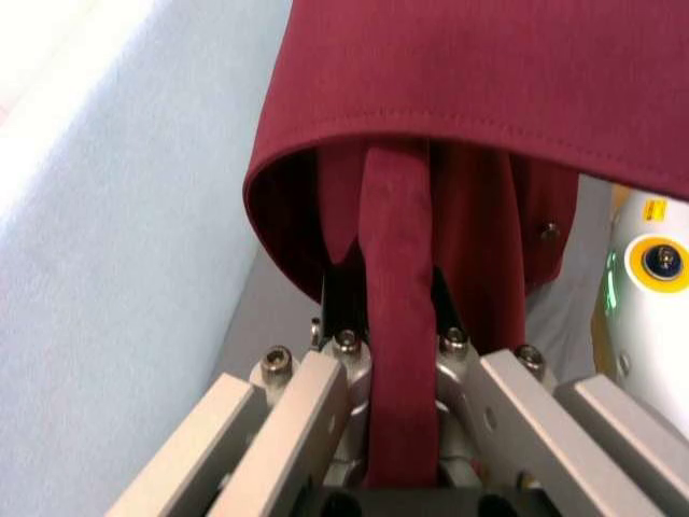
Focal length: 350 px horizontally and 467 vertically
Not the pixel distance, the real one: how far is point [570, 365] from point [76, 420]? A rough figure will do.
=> 25 inches.
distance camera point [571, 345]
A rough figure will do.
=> 17 inches.
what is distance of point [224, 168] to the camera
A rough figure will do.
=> 26 inches.
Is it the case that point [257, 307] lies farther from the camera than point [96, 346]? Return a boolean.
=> True
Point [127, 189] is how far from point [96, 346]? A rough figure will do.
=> 7 inches.
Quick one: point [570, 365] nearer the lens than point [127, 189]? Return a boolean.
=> True
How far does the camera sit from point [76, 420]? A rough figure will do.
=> 18 inches.
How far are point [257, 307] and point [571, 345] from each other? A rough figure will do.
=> 20 inches.
